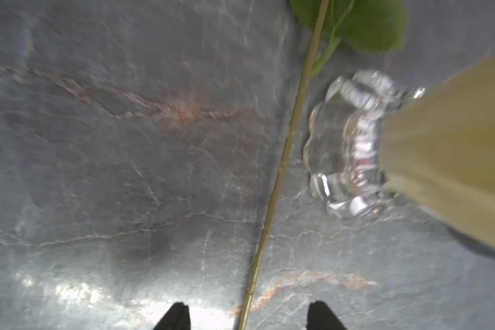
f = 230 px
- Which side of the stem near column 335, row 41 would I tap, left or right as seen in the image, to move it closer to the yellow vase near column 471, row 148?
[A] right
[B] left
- [B]
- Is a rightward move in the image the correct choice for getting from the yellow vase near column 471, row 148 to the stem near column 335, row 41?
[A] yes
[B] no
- [B]
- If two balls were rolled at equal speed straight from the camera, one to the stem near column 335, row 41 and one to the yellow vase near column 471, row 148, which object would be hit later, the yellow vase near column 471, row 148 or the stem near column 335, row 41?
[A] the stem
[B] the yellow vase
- [A]
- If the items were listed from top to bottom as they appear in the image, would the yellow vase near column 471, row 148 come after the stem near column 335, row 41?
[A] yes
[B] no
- [A]
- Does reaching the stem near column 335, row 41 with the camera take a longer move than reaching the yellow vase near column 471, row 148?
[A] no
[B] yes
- [B]
